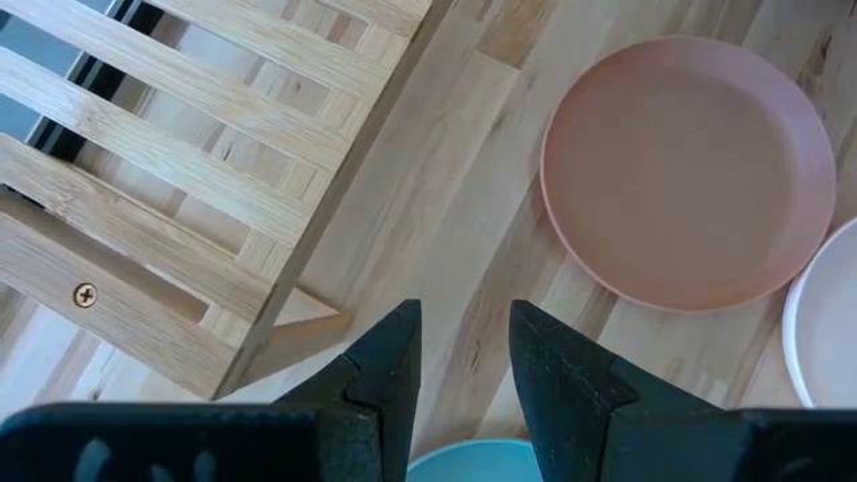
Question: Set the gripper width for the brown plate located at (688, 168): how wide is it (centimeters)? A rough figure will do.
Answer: about 19 centimeters

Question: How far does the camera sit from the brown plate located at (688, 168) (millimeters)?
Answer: about 304 millimeters

